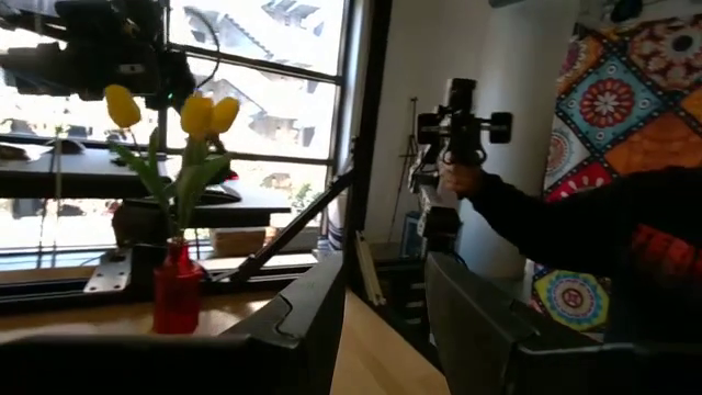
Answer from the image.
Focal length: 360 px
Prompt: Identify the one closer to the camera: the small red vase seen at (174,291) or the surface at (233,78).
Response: the small red vase seen at (174,291)

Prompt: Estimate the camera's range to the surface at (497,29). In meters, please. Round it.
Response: roughly 3.00 m

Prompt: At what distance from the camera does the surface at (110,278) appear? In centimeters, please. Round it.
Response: roughly 57 cm

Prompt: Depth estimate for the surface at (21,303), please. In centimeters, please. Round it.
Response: roughly 48 cm

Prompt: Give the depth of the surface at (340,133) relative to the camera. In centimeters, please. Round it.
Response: roughly 358 cm

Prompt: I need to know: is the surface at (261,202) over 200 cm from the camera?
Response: no

